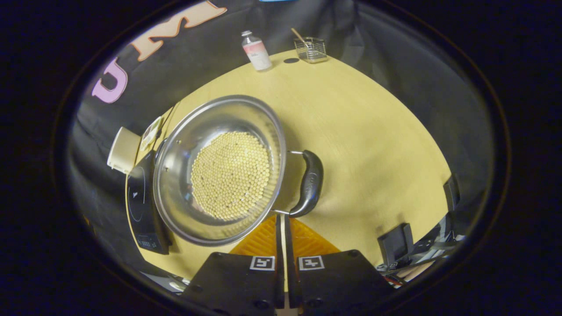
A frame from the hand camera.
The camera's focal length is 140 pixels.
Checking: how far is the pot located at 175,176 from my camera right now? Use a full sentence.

The pot located at 175,176 appears at a camera distance of 0.250 meters.

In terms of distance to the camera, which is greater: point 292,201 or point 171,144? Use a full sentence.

Comparing point 292,201 with point 171,144, the object at greater depth is point 171,144.

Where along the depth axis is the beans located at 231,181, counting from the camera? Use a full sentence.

Judging by eye, the beans located at 231,181 are 0.243 meters from the camera.

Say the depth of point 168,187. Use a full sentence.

From the lens, point 168,187 is about 0.227 meters away.

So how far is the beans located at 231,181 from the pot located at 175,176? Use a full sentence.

The pot located at 175,176 lies at a distance from the beans located at 231,181 of about 0.146 meters.

